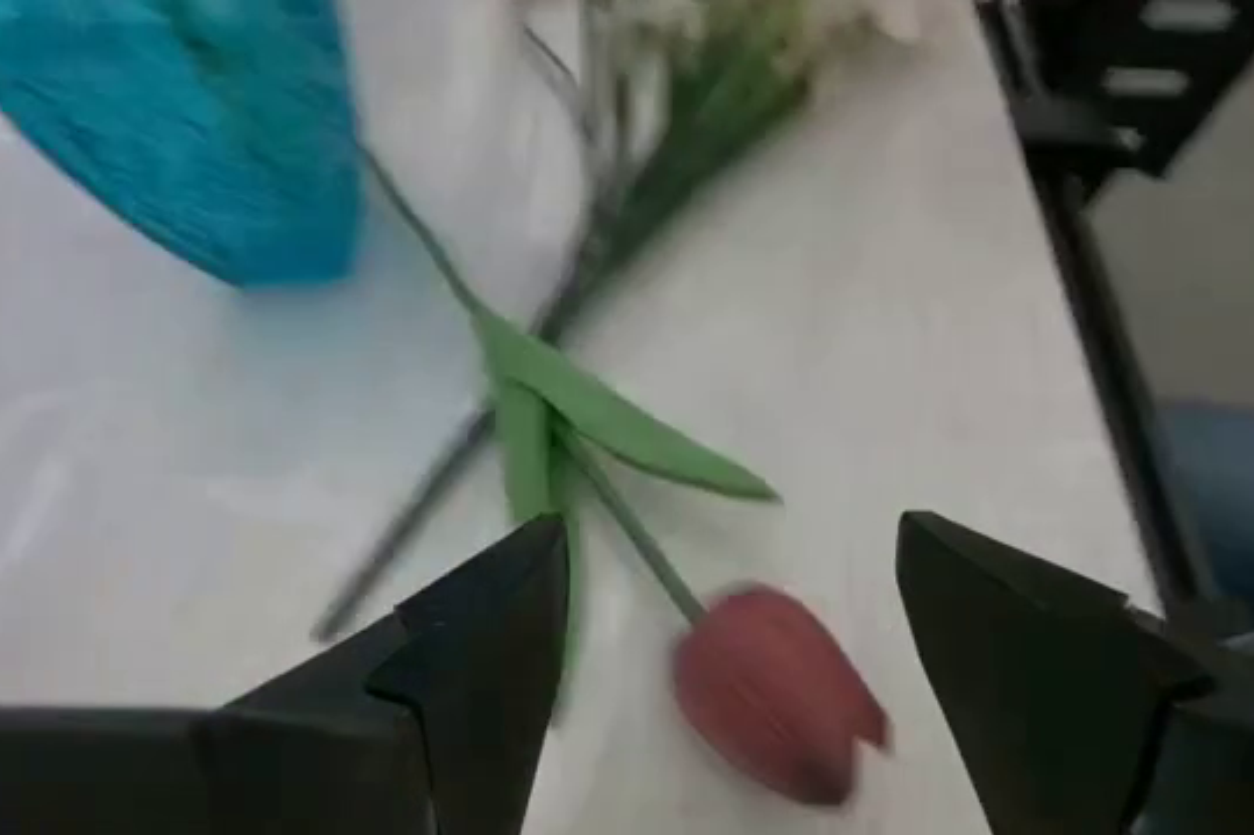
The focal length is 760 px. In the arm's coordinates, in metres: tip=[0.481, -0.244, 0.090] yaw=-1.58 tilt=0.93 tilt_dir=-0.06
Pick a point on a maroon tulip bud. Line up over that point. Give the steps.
Maroon tulip bud: pixel (775, 694)
Where the gripper would land: (694, 655)
Error right in the image ≈ 0.015 m
Error up in the image ≈ -0.008 m
Image right, in the arm's axes = (cos(yaw), sin(yaw)) = (cos(-1.58), sin(-1.58)) = (-0.009, -1.000)
Image up, in the arm's axes = (-sin(yaw), cos(yaw)) = (1.000, -0.009)
Move = error right * image right + error up * image up = 0.015 * (-0.009, -1.000) + (-0.008) * (1.000, -0.009) = (-0.008, -0.015) m
Goal = tip + move = (0.481, -0.244) + (-0.008, -0.015) = (0.473, -0.259) m
Distance to move = sqrt((-0.008)^2 + (-0.015)^2) = 0.017 m
Already lined up (within 0.02 m)? 0.017 < 0.02, so yes
